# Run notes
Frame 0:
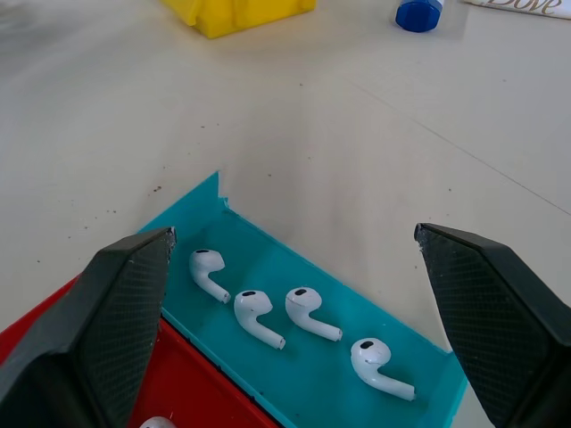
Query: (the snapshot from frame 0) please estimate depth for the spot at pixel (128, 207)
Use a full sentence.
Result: The camera sees the spot at pixel (128, 207) at a depth of 8.7 inches.
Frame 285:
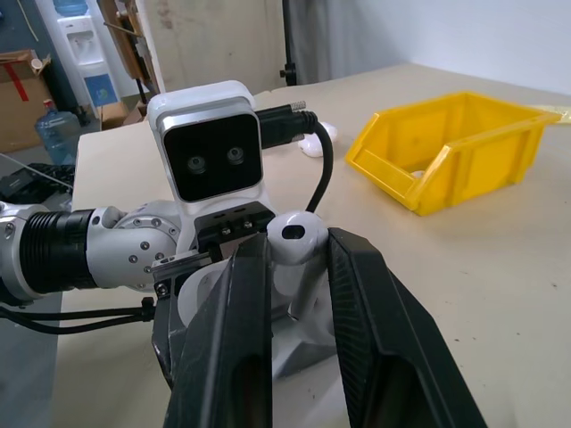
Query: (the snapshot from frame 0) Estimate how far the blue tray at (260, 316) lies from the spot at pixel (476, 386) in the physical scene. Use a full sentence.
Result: The Euclidean distance from the spot at pixel (476, 386) to the blue tray at (260, 316) measures 4.3 inches.
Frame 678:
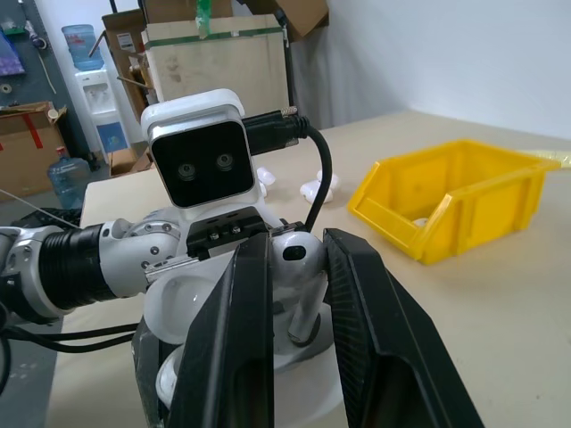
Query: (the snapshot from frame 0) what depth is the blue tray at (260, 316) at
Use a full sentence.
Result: The blue tray at (260, 316) has a depth from the camera of 6.7 inches.
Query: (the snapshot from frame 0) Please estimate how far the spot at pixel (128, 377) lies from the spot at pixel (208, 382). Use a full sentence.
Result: As the crow flies, the spot at pixel (128, 377) to the spot at pixel (208, 382) is 3.5 inches.
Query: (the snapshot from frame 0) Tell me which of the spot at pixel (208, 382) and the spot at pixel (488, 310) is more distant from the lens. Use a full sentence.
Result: Of the spot at pixel (208, 382) and the spot at pixel (488, 310), the more distant from the viewpoint is the spot at pixel (208, 382).
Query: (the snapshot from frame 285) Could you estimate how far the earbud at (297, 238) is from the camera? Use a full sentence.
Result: Measured from the camera, the earbud at (297, 238) is 3.7 inches away.
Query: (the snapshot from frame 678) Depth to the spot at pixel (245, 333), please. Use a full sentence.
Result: In camera coordinates, the spot at pixel (245, 333) has a depth of 2.4 inches.
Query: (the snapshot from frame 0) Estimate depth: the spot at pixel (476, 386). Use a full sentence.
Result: The camera sees the spot at pixel (476, 386) at a depth of 3.0 inches.
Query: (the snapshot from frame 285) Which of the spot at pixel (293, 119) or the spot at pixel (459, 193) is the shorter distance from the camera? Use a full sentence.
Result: Of the spot at pixel (293, 119) and the spot at pixel (459, 193), nearest the camera position is the spot at pixel (293, 119).
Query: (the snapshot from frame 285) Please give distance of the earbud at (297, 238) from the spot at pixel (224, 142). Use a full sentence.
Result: The distance from the earbud at (297, 238) to the spot at pixel (224, 142) is 3.2 inches.
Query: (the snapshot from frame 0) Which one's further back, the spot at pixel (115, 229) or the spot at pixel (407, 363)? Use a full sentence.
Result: Seen from the camera, of the spot at pixel (115, 229) and the spot at pixel (407, 363) the further one is the spot at pixel (115, 229).
